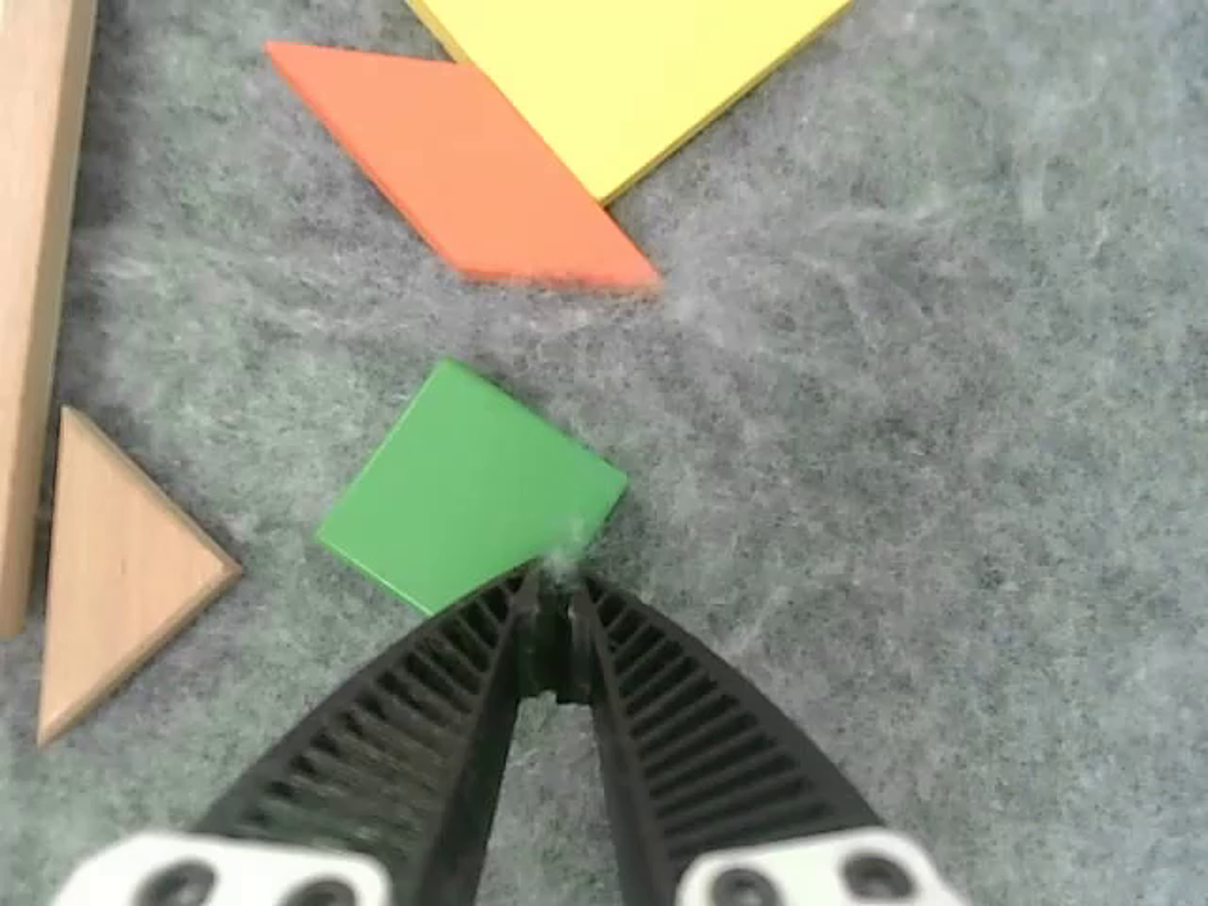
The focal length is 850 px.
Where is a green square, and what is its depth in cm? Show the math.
Location: (474, 487)
Endpoints: (407, 602), (537, 416)
Span in the image = √((537 - 407)² + (602 - 416)²) = 227 px
Real span ≈ 3.5 cm
Distance from the camera = focal length × real span / span in the image = 850 × 3.5 / 227 = 13.1 cm
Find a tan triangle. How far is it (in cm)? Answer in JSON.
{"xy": [114, 569], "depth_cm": 12.7}
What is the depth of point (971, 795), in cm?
14.8
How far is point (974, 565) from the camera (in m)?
0.15
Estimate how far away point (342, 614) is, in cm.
13.4
